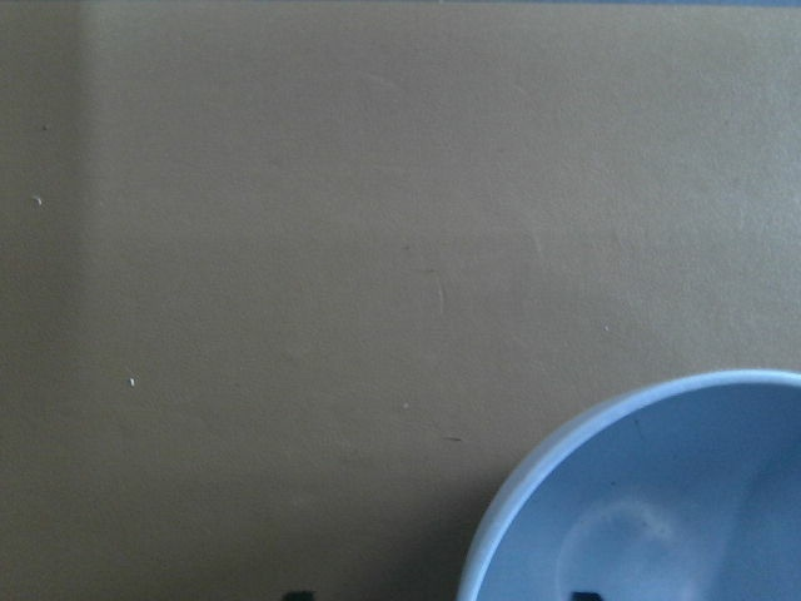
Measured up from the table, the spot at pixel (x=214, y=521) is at 0.000 meters.
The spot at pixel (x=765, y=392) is 0.035 meters above the table.
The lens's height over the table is 0.185 meters.
